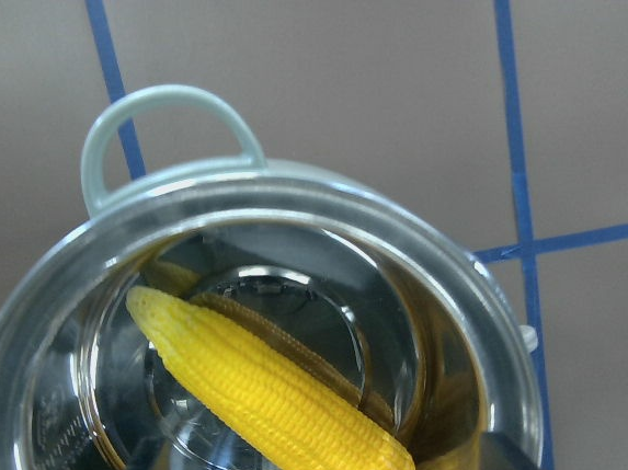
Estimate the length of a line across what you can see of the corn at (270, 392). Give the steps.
True size ≈ 4.4 cm
Opposite edges: (239, 434), (293, 364)
Apparent size = √((293 - 239)² + (434 - 364)²) = 88 px
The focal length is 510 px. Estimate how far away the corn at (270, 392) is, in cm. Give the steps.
Depth = focal length · true size / apparent size = 510 · 4.4 / 88 = 25.5 cm
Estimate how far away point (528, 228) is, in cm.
33.4
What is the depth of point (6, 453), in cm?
21.1
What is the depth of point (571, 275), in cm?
34.1
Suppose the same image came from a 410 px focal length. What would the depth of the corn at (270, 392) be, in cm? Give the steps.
Depth = focal length · true size / apparent size = 410 · 4.4 / 88 = 20.5 cm
